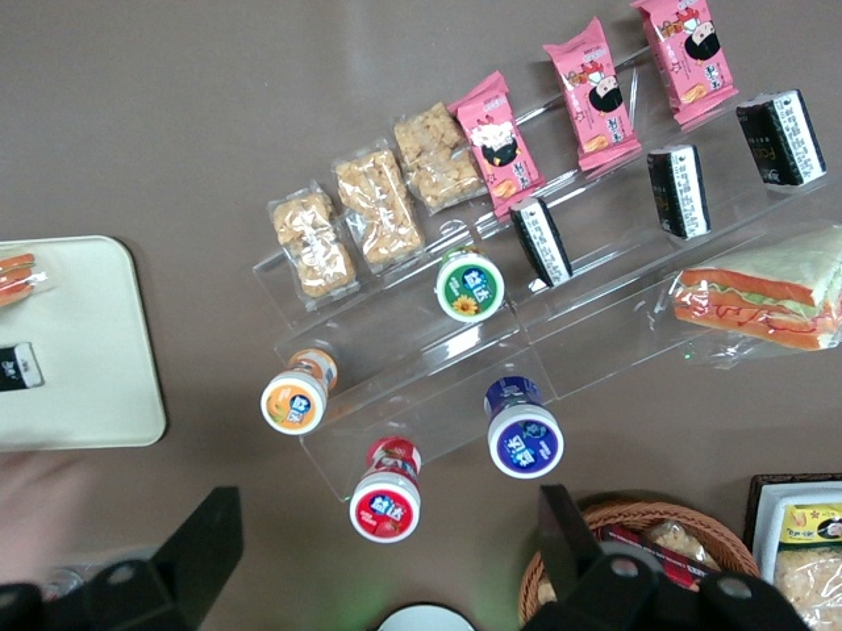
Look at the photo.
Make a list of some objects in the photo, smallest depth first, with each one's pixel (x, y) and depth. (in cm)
1. wrapped sandwich: [787, 293], 33.6 cm
2. small white plastic jar: [525, 441], 37.6 cm
3. white round object: [536, 458], 37.8 cm
4. small white plastic jar: [384, 506], 39.6 cm
5. white round object: [384, 506], 39.6 cm
6. white round object: [455, 260], 40.8 cm
7. small white plastic jar: [469, 288], 41.2 cm
8. white round object: [296, 383], 43.9 cm
9. small white plastic jar: [295, 401], 44.2 cm
10. pink snack packet: [683, 38], 45.6 cm
11. pink snack packet: [599, 116], 47.0 cm
12. pink snack packet: [486, 115], 47.4 cm
13. wrapped oat bar: [441, 171], 50.4 cm
14. wrapped oat bar: [382, 222], 52.4 cm
15. wrapped oat bar: [303, 221], 52.4 cm
16. clear acrylic display stand: [407, 368], 60.1 cm
17. brown wicker basket: [724, 546], 60.5 cm
18. white plastic tray: [87, 334], 61.2 cm

